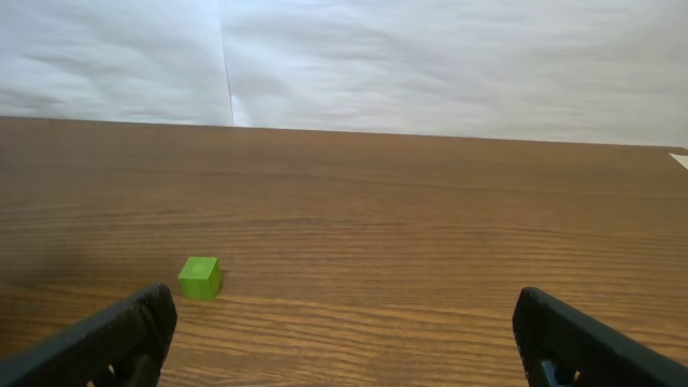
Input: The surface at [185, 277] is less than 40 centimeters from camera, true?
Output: yes
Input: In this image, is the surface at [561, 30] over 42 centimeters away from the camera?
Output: yes
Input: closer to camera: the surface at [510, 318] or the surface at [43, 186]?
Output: the surface at [510, 318]
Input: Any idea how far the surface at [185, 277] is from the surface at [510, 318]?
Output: 28.0 centimeters
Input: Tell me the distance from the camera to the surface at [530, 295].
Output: 9.2 centimeters
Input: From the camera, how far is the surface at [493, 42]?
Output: 54.7 centimeters
